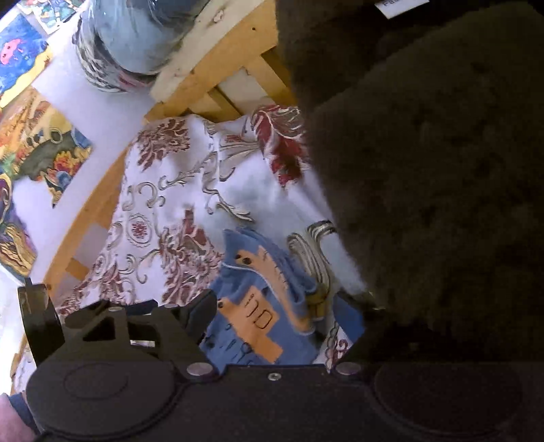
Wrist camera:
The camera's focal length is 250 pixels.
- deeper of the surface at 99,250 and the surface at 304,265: surface at 99,250
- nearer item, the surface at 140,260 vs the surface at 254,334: surface at 254,334
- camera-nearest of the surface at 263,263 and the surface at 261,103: surface at 263,263
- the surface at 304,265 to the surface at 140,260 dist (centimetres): 36.8
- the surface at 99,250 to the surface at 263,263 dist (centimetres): 67.4
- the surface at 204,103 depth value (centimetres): 45.4
